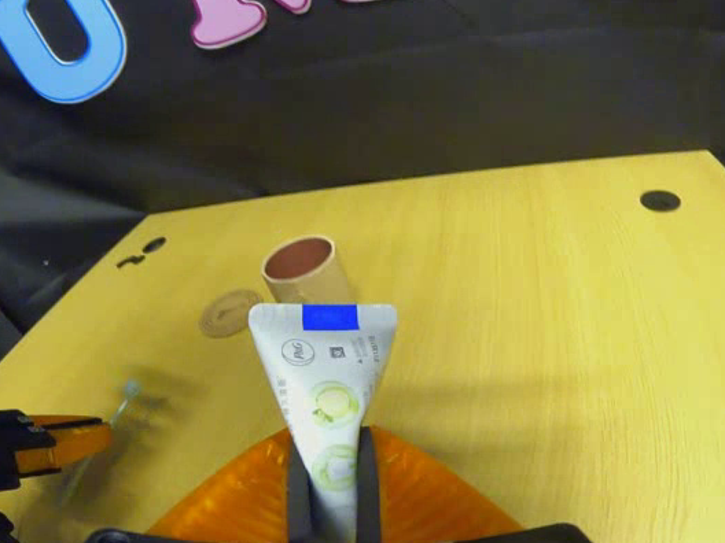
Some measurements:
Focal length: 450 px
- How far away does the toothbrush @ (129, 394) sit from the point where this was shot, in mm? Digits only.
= 450
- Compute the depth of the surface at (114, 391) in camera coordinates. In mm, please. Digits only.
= 460
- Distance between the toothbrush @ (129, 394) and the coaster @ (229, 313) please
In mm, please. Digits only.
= 173
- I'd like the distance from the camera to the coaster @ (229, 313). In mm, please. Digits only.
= 536
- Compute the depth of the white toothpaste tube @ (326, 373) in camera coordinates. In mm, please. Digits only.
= 134
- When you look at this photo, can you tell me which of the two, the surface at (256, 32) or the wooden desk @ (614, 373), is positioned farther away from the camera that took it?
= surface at (256, 32)
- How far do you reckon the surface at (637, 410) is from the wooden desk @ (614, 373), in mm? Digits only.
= 45
